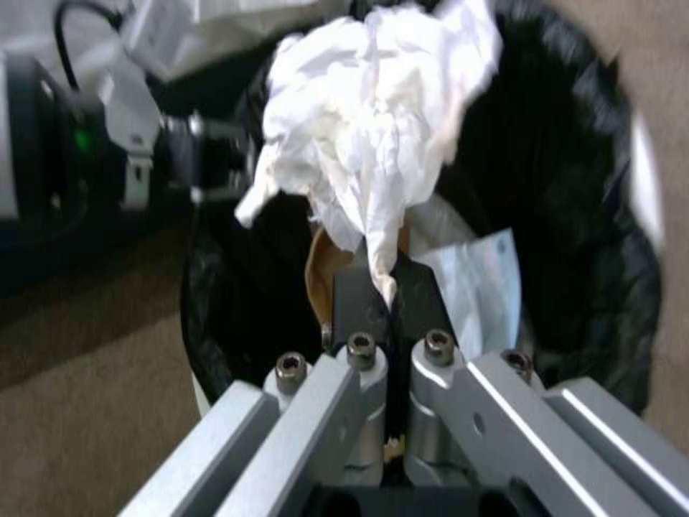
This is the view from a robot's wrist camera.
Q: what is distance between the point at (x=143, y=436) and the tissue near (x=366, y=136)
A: 64.3 centimeters
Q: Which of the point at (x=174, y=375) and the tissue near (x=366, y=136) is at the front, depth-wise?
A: the tissue near (x=366, y=136)
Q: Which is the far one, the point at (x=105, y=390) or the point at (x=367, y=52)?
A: the point at (x=105, y=390)
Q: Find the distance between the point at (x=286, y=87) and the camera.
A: 12.5 centimeters
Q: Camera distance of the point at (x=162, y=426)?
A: 58.3 centimeters
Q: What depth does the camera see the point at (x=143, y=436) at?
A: 58.1 centimeters
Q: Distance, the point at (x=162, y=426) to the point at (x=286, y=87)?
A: 60.4 centimeters
